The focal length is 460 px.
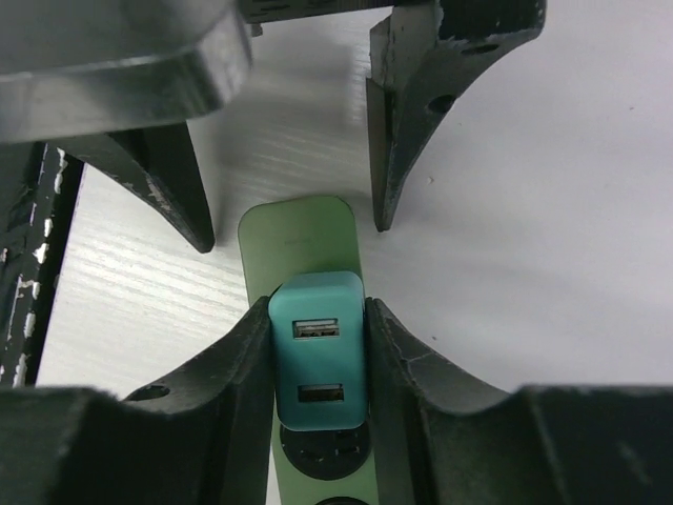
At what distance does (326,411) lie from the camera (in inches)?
4.86

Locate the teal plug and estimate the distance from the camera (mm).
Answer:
(315, 368), 123 mm

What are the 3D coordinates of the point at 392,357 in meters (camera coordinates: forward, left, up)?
(0.095, -0.012, -0.022)

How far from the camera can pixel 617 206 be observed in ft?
0.658

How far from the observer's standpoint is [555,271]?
20.3 cm

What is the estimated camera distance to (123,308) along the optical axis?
0.671 feet

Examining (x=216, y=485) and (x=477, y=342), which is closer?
(x=216, y=485)

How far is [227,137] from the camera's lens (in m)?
0.200

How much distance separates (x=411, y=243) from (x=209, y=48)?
6.66 inches

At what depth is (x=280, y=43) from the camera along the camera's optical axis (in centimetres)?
19.7

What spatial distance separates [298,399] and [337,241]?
0.222 feet

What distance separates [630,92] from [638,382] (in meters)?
0.128

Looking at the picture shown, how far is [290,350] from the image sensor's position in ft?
0.402

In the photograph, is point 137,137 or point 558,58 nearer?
point 137,137

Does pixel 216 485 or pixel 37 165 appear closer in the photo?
pixel 216 485

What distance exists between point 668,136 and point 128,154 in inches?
8.50

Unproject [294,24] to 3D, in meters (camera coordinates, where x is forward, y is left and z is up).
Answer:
(0.197, 0.018, 0.099)

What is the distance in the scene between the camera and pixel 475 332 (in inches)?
8.05
